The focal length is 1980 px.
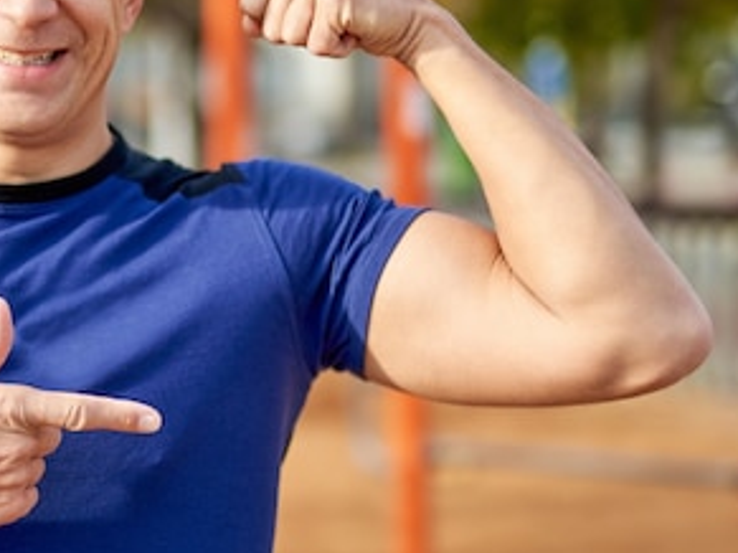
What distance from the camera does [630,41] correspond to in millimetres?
25807

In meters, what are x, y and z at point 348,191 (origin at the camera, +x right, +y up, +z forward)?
(-0.02, 0.08, 1.86)

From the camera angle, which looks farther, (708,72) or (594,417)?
(708,72)

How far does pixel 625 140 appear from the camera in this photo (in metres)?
43.4

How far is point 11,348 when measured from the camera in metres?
1.68

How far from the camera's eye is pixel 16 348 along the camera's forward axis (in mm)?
1679

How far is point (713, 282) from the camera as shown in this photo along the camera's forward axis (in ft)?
39.8

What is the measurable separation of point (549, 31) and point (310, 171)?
23.3 meters

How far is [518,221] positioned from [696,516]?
6539mm

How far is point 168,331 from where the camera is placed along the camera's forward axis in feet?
5.59

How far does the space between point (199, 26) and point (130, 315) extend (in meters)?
19.4

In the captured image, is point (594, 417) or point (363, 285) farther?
point (594, 417)

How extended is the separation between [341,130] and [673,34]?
19.1 metres

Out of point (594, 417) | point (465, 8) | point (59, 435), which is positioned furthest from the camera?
point (465, 8)

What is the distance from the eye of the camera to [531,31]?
82.4 feet

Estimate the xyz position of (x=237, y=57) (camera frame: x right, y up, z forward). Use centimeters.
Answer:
(-45, 75, 674)

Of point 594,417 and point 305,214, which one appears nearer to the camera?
point 305,214

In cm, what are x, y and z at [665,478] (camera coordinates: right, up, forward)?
(81, -55, 555)

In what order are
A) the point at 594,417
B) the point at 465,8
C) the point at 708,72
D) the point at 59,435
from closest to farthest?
the point at 59,435, the point at 594,417, the point at 465,8, the point at 708,72

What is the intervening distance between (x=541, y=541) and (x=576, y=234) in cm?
594

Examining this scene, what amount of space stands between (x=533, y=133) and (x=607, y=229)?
0.11 meters

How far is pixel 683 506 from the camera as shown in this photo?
832 cm

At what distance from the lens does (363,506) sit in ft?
26.6
